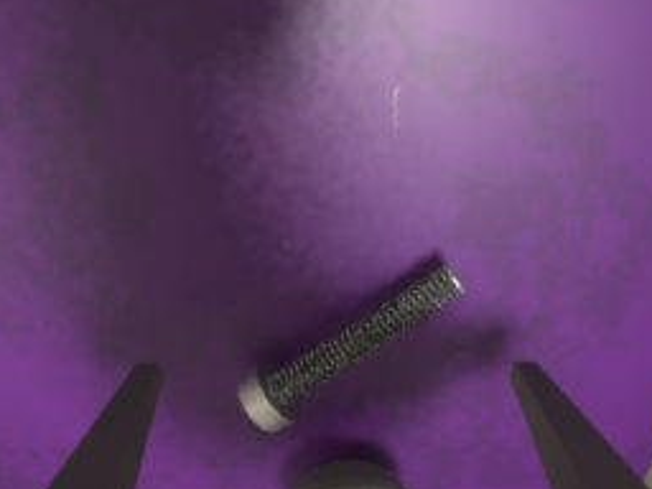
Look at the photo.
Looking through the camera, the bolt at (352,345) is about 151 millimetres away.
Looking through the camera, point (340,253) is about 155 millimetres away.
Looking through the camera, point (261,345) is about 166 millimetres away.
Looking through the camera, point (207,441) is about 182 millimetres away.
